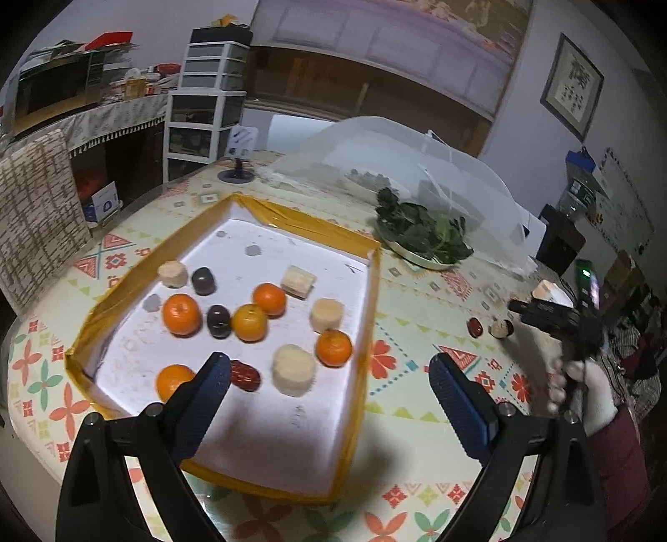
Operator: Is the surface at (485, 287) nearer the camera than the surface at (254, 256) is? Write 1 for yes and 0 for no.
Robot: 0
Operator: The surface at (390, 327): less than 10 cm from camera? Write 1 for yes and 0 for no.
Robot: 0
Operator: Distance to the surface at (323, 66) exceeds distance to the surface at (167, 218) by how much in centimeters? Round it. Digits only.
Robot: 81
